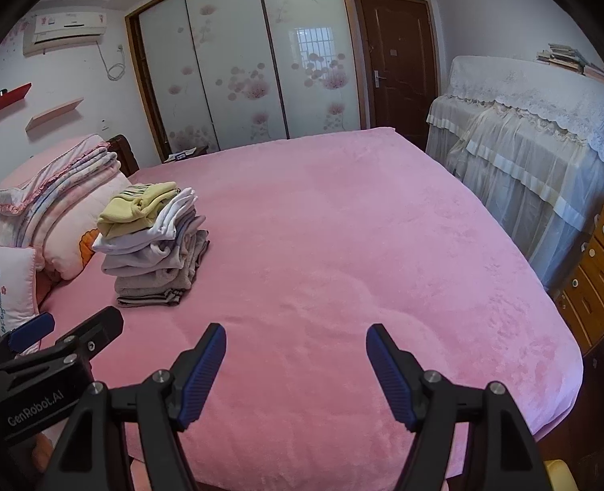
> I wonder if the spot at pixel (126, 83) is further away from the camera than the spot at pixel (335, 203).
yes
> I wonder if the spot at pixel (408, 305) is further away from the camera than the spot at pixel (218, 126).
no
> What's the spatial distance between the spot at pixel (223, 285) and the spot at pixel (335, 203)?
Roughly 0.421 metres in a straight line.
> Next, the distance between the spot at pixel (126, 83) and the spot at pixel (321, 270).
Just about 2.612 metres.
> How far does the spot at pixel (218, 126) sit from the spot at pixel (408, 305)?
Around 2.382 metres, point to point.
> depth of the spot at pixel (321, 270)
Roughly 0.533 metres from the viewpoint.
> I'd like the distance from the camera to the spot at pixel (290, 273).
Somewhere near 0.539 metres.
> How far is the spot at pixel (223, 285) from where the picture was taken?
0.540 metres or so.
